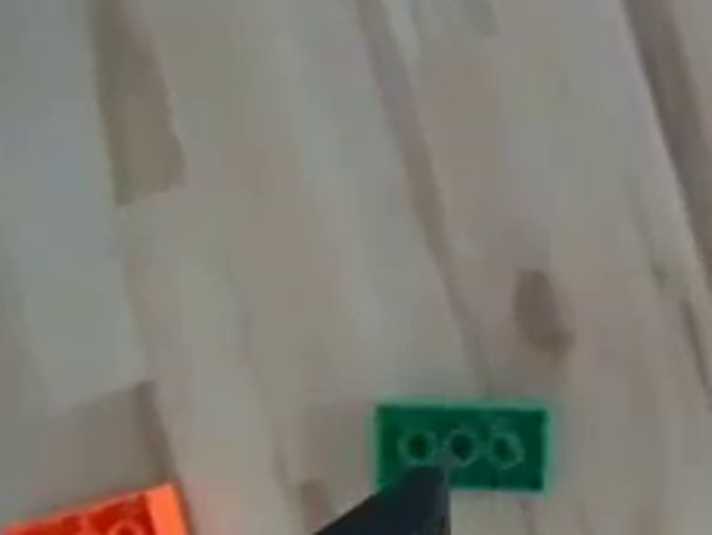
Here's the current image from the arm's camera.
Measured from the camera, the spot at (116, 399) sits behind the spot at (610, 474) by 2.3in.
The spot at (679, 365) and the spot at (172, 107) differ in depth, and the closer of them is the spot at (679, 365).
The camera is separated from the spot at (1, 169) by 17.6in.
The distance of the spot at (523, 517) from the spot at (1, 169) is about 9.9in.
